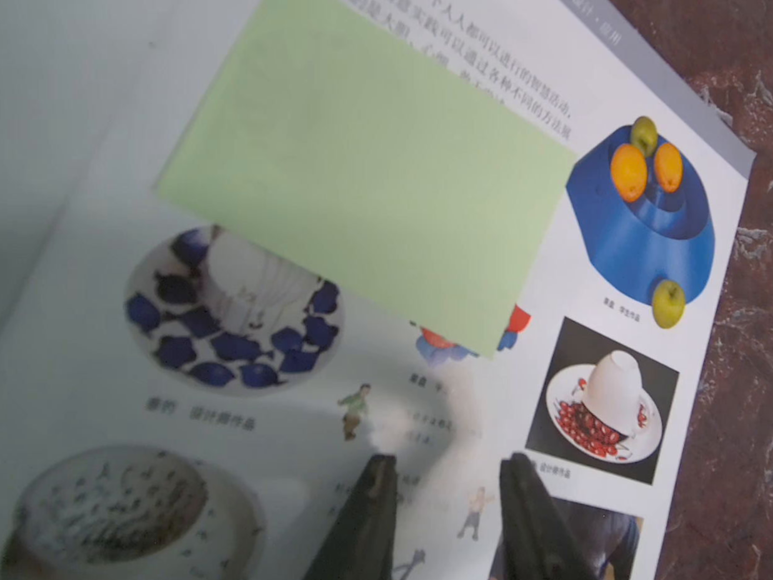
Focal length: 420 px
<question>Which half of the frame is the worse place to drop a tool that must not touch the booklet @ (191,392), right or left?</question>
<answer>Left.</answer>
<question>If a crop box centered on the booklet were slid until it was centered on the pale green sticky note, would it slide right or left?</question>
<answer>Right.</answer>
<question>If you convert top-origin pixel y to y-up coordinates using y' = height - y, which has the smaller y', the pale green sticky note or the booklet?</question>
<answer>The booklet.</answer>
